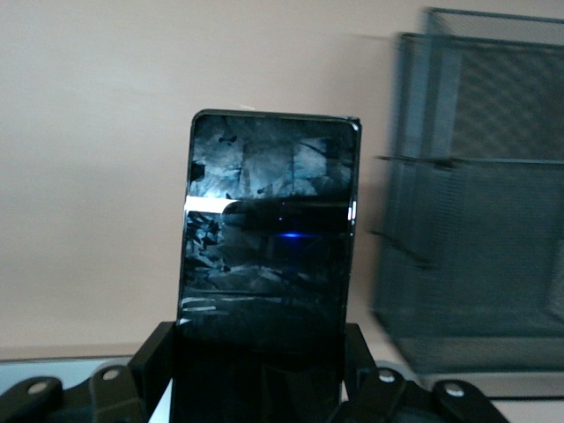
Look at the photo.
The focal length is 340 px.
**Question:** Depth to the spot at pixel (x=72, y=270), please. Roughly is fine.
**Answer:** 15 inches

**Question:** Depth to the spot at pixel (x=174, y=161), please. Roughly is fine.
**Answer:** 15 inches

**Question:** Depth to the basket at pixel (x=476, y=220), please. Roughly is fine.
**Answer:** 16 inches

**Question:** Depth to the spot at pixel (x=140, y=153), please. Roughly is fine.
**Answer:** 15 inches

